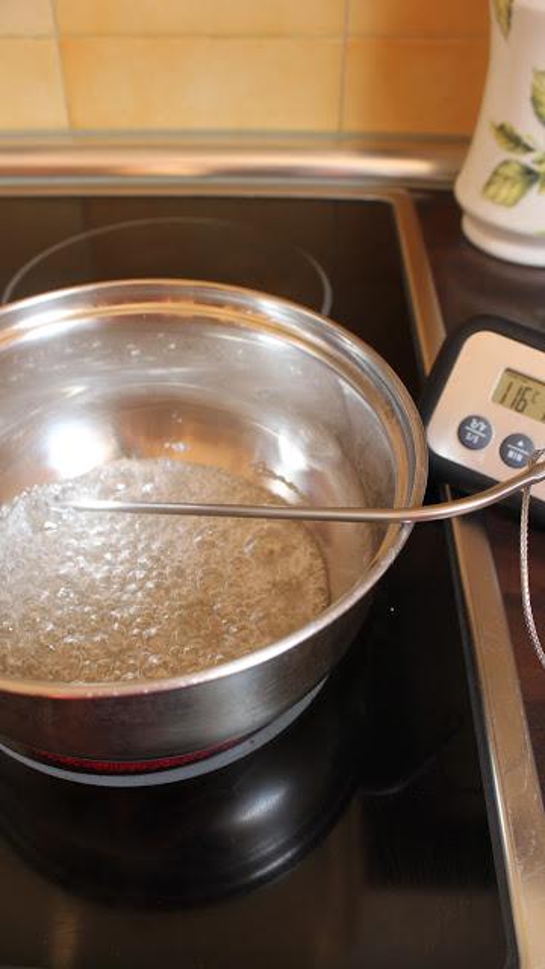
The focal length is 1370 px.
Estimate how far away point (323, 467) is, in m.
0.821
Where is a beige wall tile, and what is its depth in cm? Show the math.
Location: (202, 84)
Endpoints: (65, 81), (338, 84)
Apparent span = √((338 - 65)² + (84 - 81)²) = 273 px
Physical span ≈ 19.5 cm
Depth = focal length × physical span / apparent span = 1370 × 19.5 / 273 = 97.9 cm
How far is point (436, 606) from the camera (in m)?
0.730
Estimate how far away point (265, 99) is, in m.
0.987
